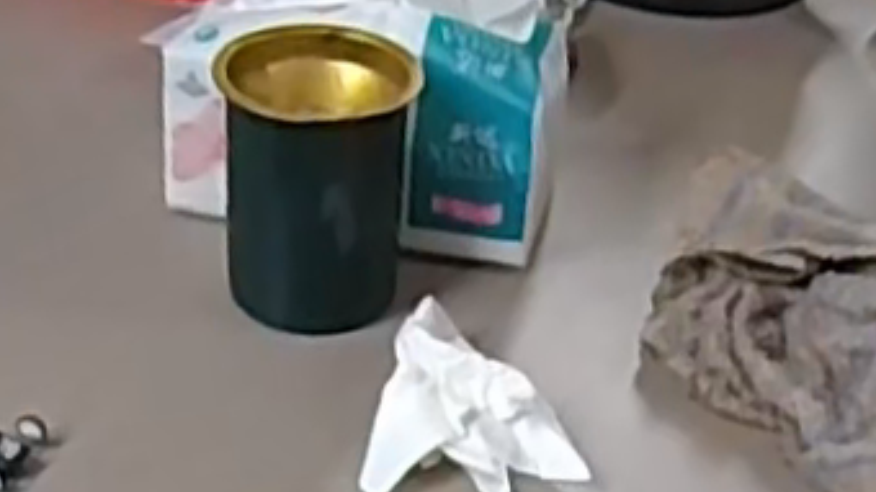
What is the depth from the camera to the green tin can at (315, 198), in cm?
62.3
